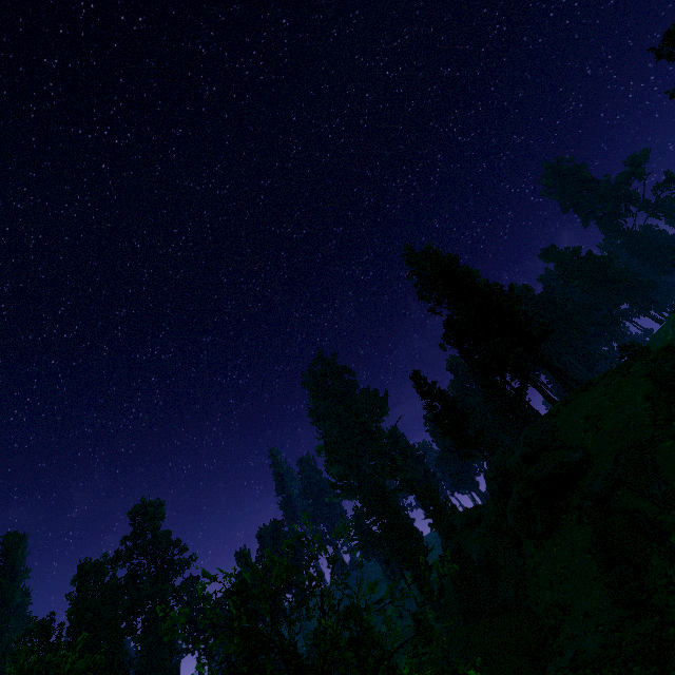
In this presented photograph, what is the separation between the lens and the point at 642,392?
1673 centimetres

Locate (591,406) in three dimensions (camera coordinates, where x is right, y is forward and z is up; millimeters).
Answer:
(14303, 19031, -3895)

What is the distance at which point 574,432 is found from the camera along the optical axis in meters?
19.1

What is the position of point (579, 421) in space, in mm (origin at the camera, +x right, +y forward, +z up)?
(13739, 19156, -4759)

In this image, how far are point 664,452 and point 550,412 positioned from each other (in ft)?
37.9

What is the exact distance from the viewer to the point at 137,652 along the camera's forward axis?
66.4 metres

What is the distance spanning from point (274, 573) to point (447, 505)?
57816mm

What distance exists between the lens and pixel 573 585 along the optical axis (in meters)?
16.8

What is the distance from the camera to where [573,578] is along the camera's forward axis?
55.4 feet

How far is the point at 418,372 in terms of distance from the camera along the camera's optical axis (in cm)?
4500

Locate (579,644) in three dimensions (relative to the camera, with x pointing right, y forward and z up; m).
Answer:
(10.43, 14.55, -13.25)

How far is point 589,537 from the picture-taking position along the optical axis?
16328mm

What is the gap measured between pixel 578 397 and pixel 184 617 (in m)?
22.9

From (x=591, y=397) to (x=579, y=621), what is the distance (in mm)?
11025

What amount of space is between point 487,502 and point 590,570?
62.4 ft

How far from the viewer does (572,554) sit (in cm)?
1730

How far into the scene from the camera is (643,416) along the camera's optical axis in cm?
1598

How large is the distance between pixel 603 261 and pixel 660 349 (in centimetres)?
7685
